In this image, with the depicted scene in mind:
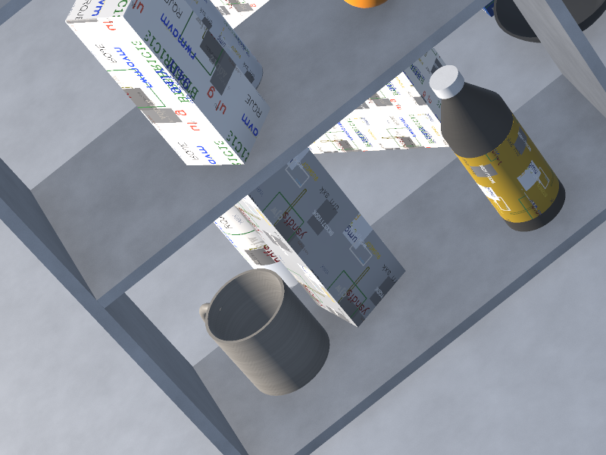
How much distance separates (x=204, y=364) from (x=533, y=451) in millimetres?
418

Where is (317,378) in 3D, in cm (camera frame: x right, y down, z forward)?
(1.4, 14.7, 251.7)

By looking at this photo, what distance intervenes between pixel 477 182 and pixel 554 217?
0.09 m

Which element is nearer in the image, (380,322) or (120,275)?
(120,275)

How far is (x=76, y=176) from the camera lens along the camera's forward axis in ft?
7.89

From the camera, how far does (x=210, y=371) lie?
102.38 inches

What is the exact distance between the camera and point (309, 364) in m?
2.51

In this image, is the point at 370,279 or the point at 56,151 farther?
the point at 56,151

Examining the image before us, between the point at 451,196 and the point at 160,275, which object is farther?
the point at 160,275

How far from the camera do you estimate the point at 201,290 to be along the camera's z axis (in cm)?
270.2

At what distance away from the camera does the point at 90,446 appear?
264.1 cm

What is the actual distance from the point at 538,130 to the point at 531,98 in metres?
0.06

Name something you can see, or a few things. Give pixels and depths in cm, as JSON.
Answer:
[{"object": "mug", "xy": [267, 331], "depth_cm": 246.4}, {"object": "bottle", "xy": [497, 152], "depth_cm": 241.5}]

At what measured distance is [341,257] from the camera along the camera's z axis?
248.7 cm

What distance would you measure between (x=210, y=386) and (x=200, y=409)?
182mm

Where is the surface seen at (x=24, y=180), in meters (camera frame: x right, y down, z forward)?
(-0.322, -0.055, 2.977)

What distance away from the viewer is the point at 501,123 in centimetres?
240.5

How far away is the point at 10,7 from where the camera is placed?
2.09m
